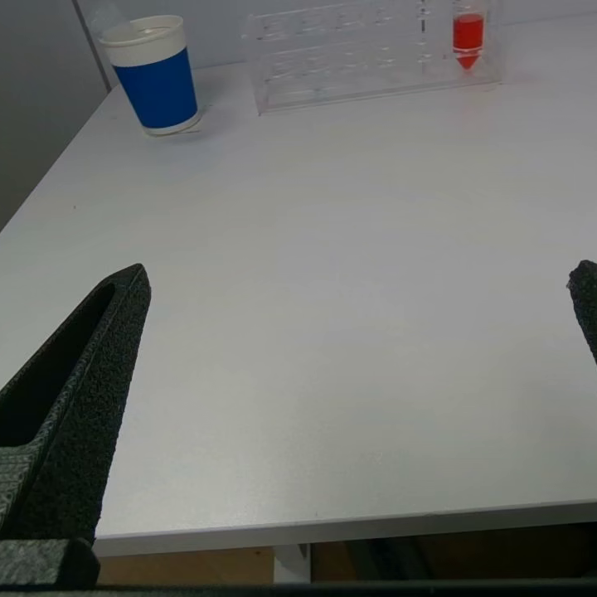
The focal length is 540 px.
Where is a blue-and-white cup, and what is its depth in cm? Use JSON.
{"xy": [147, 50], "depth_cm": 48.1}
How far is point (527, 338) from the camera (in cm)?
28.0
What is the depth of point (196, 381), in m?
0.29
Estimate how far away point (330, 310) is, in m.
0.32
